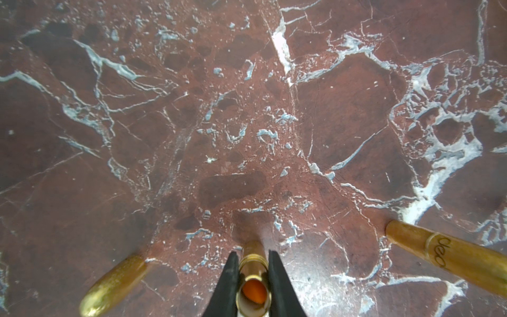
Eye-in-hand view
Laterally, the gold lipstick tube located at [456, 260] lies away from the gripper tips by 11 cm to the right.
